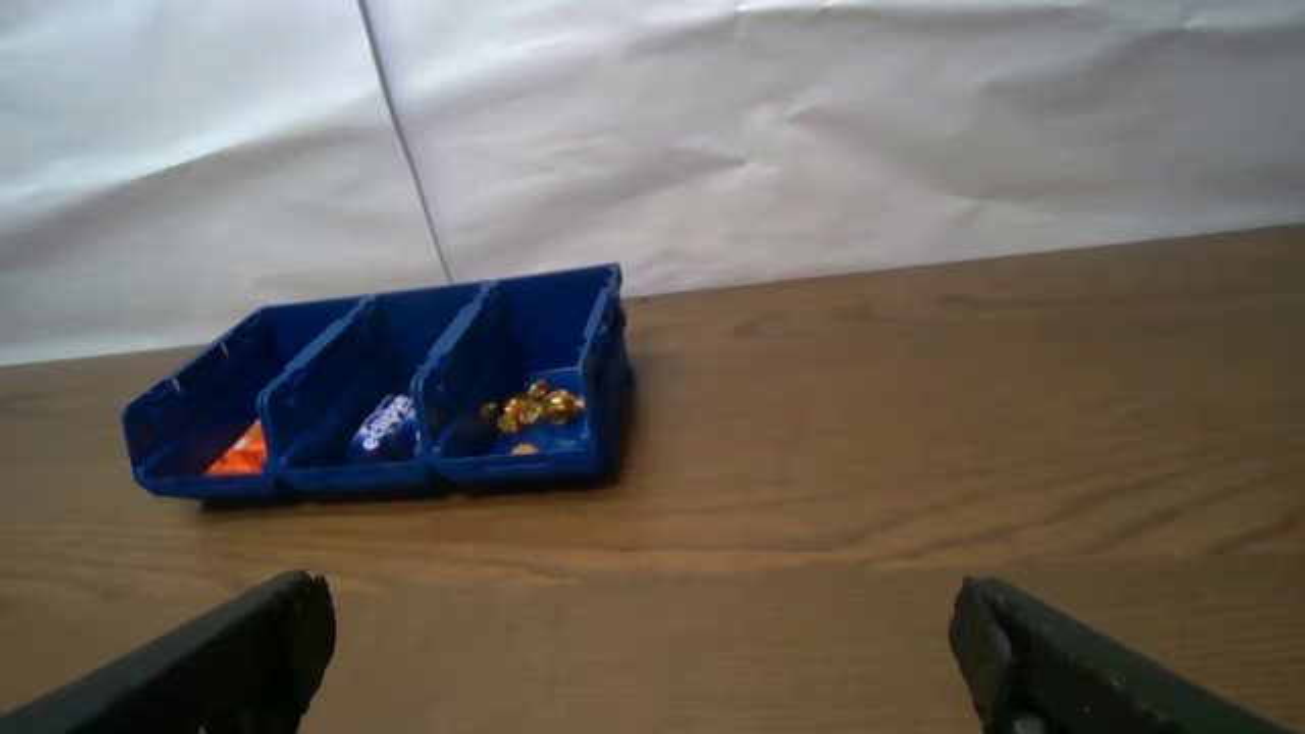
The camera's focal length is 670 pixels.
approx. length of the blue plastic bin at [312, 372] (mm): 317
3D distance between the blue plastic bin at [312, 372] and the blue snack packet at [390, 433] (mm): 63
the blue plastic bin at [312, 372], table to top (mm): 82
